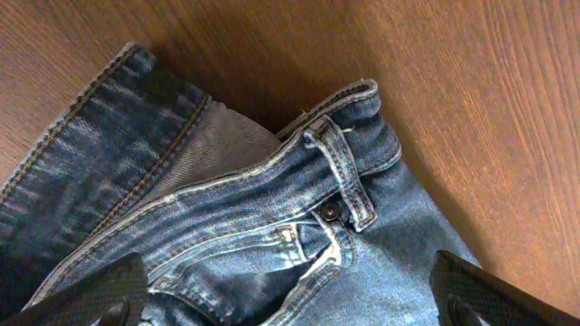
the metal rivet near (331, 208) distance (gripper tips): 50 mm.
the jeans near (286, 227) forward offset from fingertips along the tool axis: 43 mm.
